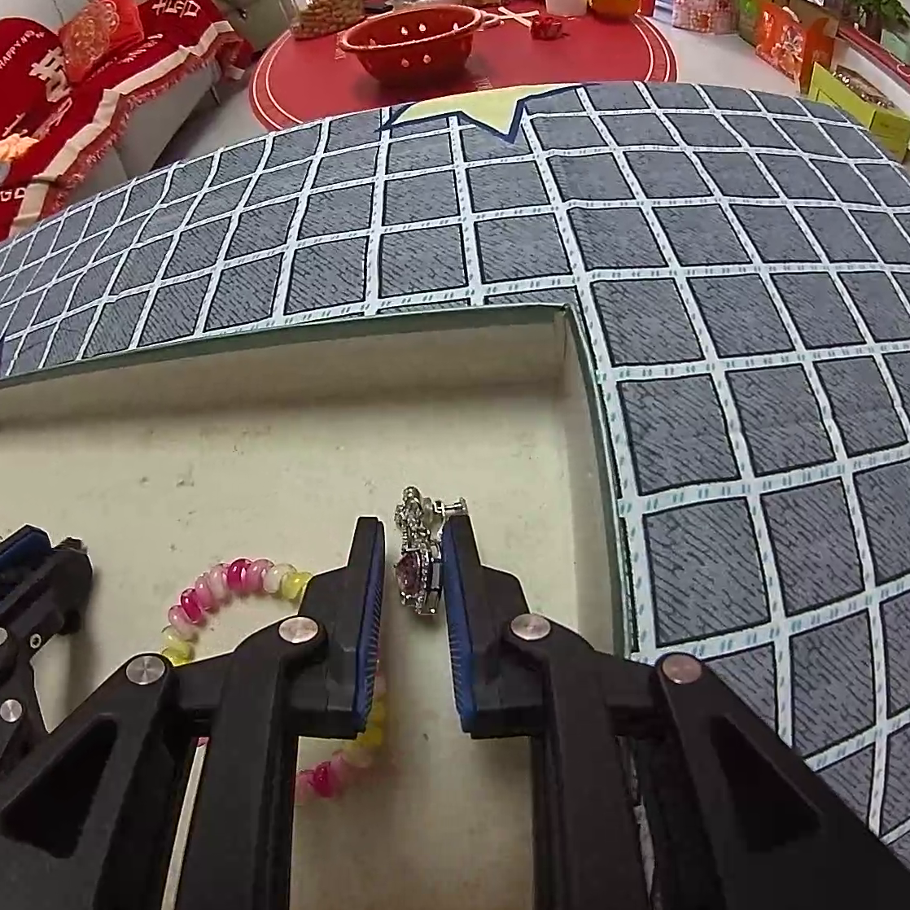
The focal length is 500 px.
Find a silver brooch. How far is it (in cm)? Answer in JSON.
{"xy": [419, 518], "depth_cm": 12.9}
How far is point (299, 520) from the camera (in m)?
0.144
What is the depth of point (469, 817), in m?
0.093
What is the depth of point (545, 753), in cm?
5.2
